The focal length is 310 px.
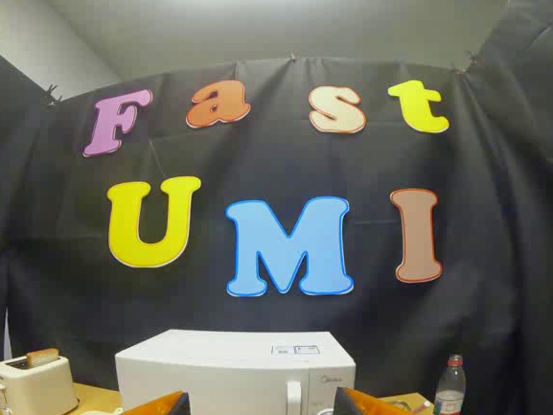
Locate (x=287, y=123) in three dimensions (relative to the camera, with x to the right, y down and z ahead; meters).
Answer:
(0.036, -0.320, 0.996)

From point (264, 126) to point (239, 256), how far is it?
0.486 meters

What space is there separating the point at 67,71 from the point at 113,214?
5.186 feet

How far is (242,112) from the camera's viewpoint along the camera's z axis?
1032 mm

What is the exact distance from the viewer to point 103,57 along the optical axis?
6.580ft

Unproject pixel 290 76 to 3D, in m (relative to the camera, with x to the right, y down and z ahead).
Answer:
(0.057, -0.573, 1.086)

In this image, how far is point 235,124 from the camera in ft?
3.324

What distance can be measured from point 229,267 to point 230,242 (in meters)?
0.080

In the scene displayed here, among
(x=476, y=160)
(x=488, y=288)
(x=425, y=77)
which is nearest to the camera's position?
(x=488, y=288)

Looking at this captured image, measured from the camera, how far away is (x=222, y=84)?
1.095m

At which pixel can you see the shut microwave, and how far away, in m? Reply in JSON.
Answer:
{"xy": [236, 397], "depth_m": 0.387}

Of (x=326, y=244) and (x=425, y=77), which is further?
(x=425, y=77)

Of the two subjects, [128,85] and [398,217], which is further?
[128,85]

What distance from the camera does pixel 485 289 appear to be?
717mm

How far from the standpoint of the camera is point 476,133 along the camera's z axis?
90.4 cm

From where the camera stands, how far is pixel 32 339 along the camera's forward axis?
0.731 m

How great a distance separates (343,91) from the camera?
1.035 meters

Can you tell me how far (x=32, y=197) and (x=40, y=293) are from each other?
16.71 inches
